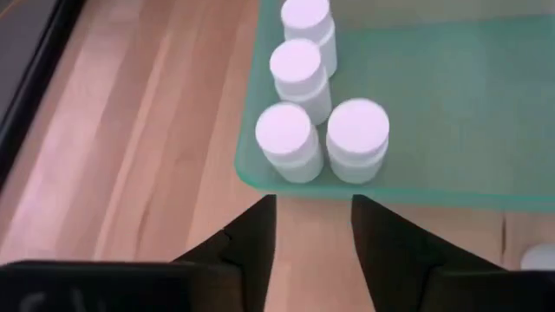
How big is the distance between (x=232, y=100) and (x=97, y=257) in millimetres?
192

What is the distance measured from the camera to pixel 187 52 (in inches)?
12.45

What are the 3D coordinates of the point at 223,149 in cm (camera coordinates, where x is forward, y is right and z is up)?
(26.3, -5.3, 0.9)

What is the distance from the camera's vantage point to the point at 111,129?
0.301 meters

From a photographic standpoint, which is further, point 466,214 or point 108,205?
point 108,205

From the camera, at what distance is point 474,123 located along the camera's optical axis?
0.222 metres

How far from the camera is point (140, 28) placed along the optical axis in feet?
1.142

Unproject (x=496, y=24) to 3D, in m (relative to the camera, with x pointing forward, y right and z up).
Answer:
(0.247, 0.192, 0.120)

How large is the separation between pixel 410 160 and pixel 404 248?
17.6 cm

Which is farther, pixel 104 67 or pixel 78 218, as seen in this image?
pixel 104 67

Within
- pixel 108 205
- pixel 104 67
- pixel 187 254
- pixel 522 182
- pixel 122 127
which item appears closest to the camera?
pixel 187 254

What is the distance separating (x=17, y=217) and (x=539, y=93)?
494mm

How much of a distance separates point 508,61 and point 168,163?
1.030 ft

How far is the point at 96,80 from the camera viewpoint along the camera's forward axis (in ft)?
1.092

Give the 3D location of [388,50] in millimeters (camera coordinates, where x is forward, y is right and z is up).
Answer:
(261, 101, 102)

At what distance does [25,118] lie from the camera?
1.081 ft

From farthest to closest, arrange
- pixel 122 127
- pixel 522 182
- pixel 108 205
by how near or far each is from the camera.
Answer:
pixel 122 127 → pixel 108 205 → pixel 522 182

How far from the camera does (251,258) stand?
0.066 metres

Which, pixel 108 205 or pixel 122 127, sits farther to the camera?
pixel 122 127

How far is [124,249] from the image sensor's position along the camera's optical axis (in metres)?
0.249

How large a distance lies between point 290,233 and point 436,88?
174 mm

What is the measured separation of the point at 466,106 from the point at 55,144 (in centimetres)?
41.5

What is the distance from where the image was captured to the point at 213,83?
293mm
